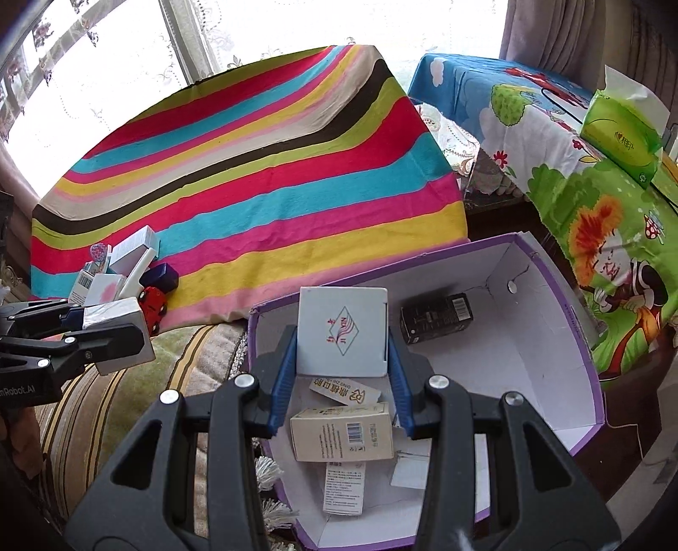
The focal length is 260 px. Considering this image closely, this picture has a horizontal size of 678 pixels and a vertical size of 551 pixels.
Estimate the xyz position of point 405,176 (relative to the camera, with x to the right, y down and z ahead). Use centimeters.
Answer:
(8.2, -11.5, 32.7)

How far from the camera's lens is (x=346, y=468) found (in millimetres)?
202

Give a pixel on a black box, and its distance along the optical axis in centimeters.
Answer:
[436, 317], 28.5 centimeters

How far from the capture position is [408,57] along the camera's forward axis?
0.527 metres

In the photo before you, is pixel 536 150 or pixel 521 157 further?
pixel 521 157

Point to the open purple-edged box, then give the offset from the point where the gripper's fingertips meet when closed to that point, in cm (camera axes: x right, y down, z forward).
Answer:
[563,297], offset (22.5, -0.2, 6.7)

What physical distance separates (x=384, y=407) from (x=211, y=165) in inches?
19.38

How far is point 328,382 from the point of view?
0.917ft

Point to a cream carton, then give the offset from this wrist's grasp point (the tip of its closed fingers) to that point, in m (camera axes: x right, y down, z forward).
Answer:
(343,432), offset (-0.002, 0.128, 0.086)

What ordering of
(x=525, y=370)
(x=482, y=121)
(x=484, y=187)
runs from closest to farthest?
(x=525, y=370)
(x=482, y=121)
(x=484, y=187)

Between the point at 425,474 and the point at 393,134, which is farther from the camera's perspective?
the point at 393,134

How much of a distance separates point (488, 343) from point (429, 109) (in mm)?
708

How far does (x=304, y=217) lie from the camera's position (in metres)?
0.311

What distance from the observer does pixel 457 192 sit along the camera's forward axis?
0.955ft

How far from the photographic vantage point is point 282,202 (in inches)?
13.05

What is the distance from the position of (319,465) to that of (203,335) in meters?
0.189

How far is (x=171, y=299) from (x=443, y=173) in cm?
37.4

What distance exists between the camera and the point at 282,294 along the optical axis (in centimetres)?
25.0

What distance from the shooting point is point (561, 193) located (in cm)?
25.8

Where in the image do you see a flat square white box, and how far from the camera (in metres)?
(343, 332), 0.109 metres

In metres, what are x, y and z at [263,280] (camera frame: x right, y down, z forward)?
(-0.083, 0.018, 0.264)
